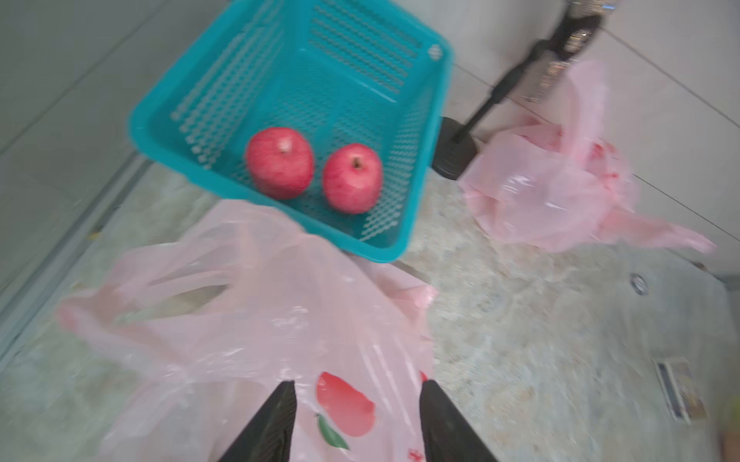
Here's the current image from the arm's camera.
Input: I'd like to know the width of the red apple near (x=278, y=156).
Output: 7.0 centimeters
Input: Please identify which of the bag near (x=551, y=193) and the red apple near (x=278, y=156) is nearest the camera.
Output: the red apple
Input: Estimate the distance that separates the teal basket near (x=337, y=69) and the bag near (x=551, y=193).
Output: 36.8 centimeters
